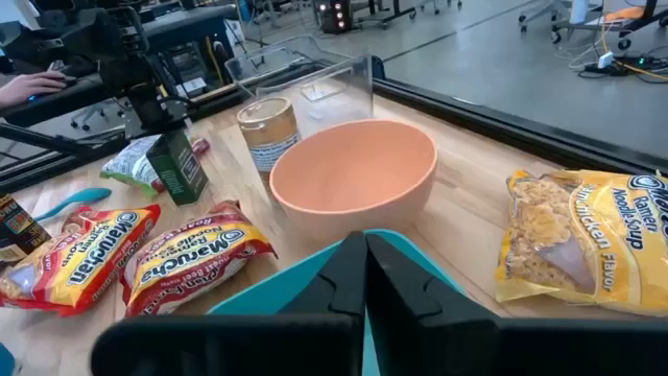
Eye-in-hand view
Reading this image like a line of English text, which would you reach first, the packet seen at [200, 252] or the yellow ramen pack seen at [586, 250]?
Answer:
the packet
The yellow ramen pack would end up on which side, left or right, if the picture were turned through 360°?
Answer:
right
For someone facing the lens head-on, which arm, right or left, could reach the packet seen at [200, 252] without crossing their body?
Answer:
right
